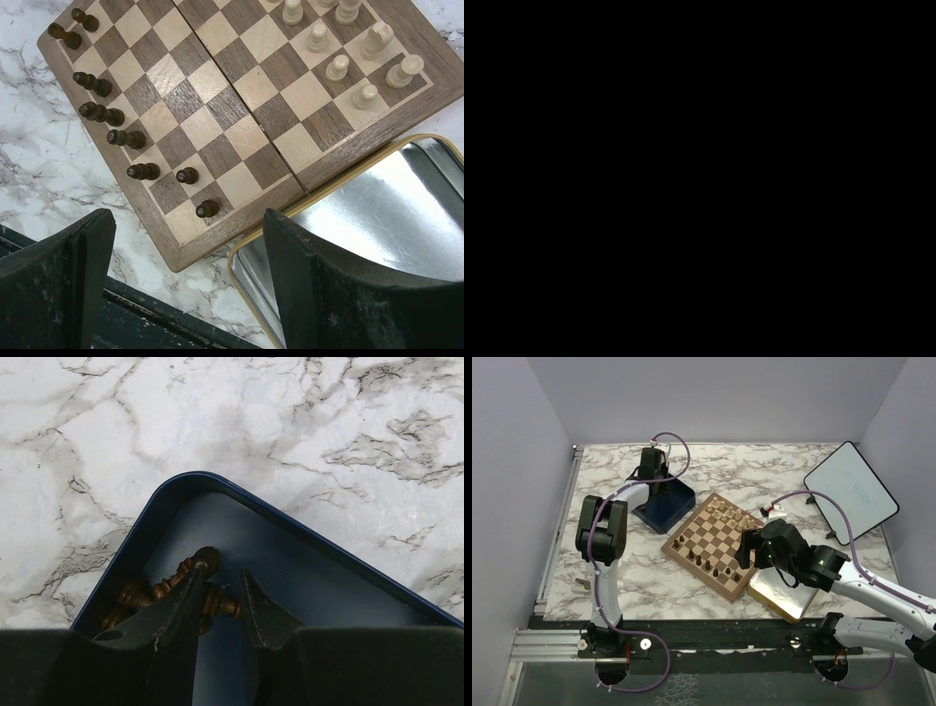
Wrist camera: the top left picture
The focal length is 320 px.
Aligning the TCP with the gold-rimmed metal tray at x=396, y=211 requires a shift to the right.
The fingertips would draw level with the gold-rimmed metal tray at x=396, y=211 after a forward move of 63mm.
